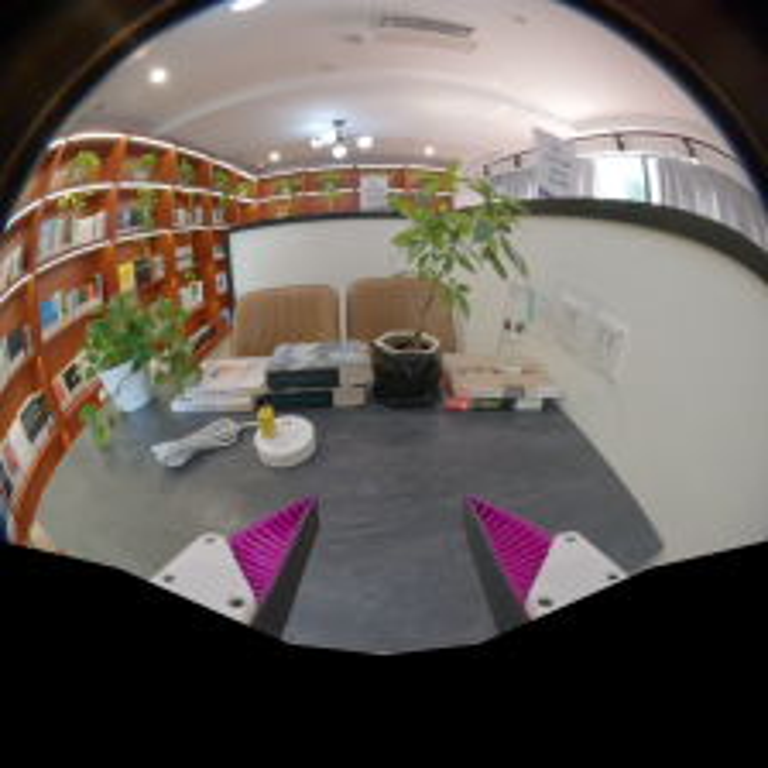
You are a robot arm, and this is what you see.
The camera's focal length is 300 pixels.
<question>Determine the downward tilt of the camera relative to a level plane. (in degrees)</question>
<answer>29</answer>
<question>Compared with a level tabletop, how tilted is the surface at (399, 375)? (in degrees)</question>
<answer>89</answer>
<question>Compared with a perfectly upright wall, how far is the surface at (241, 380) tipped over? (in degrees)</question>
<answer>87</answer>
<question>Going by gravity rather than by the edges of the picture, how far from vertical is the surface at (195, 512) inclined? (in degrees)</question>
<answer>90</answer>
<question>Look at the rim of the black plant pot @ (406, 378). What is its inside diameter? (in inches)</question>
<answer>4</answer>
